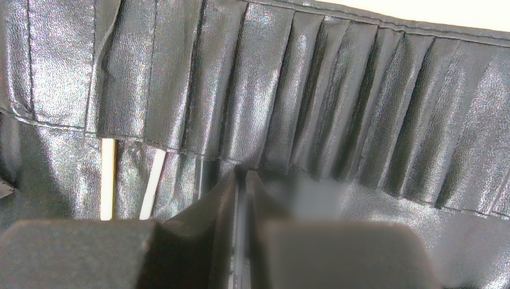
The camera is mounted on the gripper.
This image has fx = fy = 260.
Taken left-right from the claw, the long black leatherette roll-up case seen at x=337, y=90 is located 2.0 in right.
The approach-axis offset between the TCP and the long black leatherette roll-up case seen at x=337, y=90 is 1.0 in.
